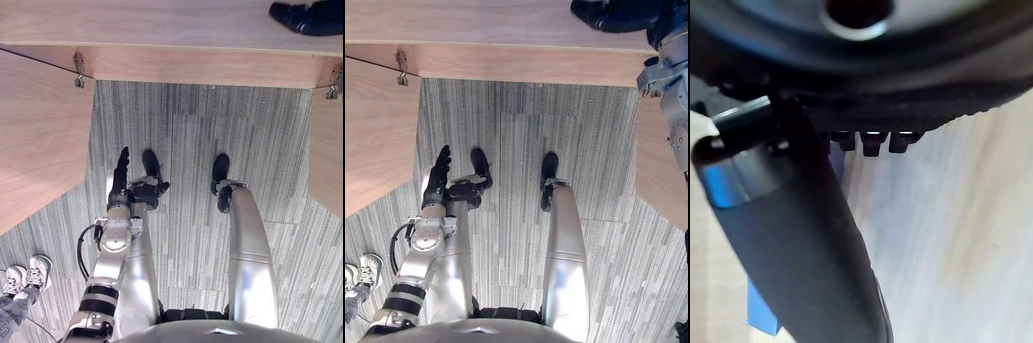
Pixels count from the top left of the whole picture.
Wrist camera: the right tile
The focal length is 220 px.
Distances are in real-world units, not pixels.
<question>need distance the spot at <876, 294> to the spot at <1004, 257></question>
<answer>approximately 0.090 m</answer>
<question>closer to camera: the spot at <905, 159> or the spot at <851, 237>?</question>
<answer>the spot at <851, 237></answer>
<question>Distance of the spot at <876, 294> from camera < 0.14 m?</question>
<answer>yes</answer>
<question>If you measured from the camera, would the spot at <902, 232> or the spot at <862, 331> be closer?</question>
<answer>the spot at <862, 331></answer>
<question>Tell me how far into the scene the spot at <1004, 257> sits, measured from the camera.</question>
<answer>approximately 0.129 m</answer>
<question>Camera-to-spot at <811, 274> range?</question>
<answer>approximately 0.059 m</answer>
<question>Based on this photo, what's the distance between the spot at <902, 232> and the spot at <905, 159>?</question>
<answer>approximately 0.068 m</answer>
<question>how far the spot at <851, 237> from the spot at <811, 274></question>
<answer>approximately 0.016 m</answer>
